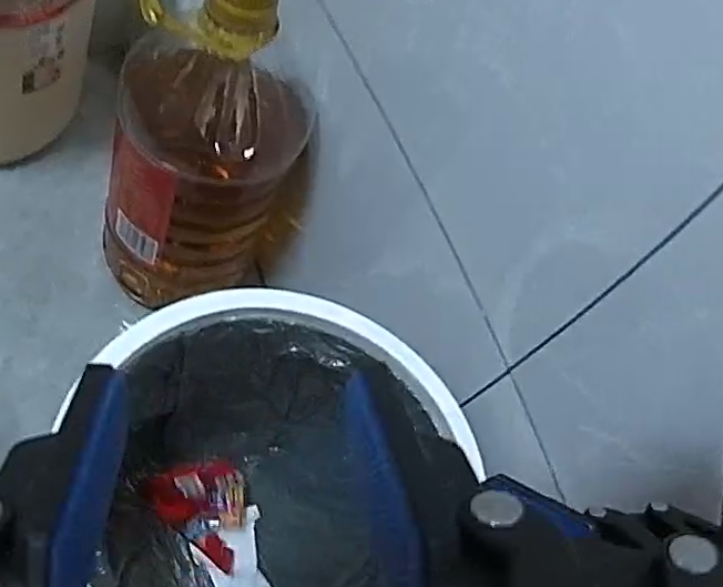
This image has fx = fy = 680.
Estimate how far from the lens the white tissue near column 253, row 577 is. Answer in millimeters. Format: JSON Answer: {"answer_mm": 475}
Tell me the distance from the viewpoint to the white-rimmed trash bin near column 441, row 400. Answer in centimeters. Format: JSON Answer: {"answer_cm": 41.0}
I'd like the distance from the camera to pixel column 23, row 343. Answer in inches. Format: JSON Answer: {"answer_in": 23.1}
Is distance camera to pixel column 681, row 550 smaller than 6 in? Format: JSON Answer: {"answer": true}
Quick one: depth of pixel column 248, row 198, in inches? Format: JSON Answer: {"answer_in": 20.5}
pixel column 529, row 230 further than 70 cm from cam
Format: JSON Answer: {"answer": false}
